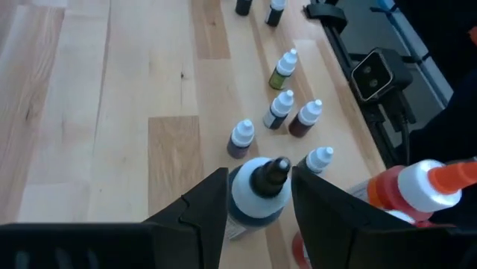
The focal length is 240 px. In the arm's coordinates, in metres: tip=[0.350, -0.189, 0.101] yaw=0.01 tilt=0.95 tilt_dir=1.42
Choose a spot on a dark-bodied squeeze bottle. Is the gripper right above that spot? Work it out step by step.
Dark-bodied squeeze bottle: at (257, 196)
Spot straight below the gripper: (262, 178)
Offset right in the picture ≈ -0.002 m
Offset up in the picture ≈ -0.006 m
Picture right, in the arm's axes = (cos(yaw), sin(yaw)) = (cos(0.01), sin(0.01)) = (1.000, 0.010)
Picture up, in the arm's axes = (-sin(yaw), cos(yaw)) = (-0.010, 1.000)
Move = offset right × picture right + offset up × picture up = -0.002 × (1.000, 0.010) + (-0.006) × (-0.010, 1.000) = (-0.002, -0.006) m
Goal = tip + move = (0.350, -0.189) + (-0.002, -0.006) = (0.348, -0.195) m
Distance to move = √((-0.002)² + (-0.006)²) = 0.006 m
Lined up (within 0.02 m)? 0.006 < 0.02, so yes
